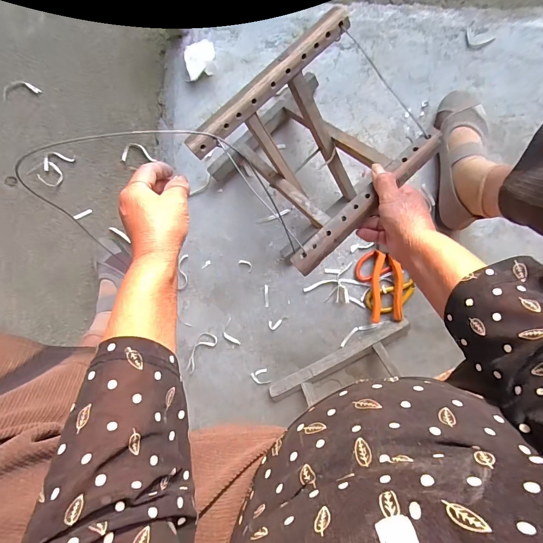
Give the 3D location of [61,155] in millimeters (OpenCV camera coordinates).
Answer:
(-407, -223, 675)

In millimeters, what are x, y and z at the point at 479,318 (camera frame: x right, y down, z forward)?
(179, 41, 300)

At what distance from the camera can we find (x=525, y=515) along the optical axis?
150mm

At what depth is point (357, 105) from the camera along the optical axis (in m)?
0.63

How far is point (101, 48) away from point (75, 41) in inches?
1.81

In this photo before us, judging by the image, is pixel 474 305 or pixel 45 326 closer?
pixel 474 305

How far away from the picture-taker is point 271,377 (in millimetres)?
687

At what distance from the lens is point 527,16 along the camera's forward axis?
615 mm

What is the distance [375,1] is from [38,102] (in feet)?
2.15

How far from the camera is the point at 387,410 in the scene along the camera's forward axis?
0.27 metres

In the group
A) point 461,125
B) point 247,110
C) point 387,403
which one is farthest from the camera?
point 461,125

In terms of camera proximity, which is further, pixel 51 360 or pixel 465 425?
pixel 51 360

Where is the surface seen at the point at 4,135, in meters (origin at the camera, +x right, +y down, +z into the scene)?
(-0.520, -0.265, 0.679)

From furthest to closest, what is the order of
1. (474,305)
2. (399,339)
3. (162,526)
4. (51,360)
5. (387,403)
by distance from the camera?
(399,339) > (51,360) > (474,305) > (387,403) > (162,526)

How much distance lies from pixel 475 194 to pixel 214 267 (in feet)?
1.49

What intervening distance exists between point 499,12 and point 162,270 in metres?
0.73

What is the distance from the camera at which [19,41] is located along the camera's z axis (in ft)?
2.13

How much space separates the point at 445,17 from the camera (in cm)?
61.2

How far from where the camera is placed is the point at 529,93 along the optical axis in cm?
61.2

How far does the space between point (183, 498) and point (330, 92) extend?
24.85 inches

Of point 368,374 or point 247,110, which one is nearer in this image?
point 247,110

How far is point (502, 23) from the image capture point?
60.8 cm

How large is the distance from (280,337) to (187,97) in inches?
18.60
